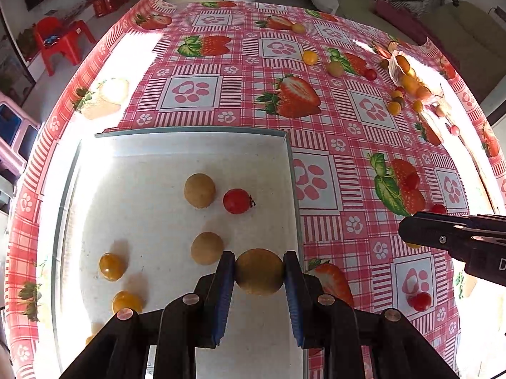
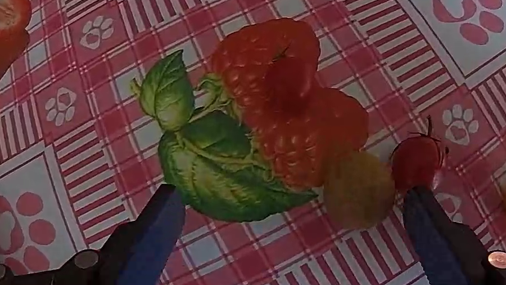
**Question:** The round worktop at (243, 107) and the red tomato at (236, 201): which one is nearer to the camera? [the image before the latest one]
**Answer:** red tomato

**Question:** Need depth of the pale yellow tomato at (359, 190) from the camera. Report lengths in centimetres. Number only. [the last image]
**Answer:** 11

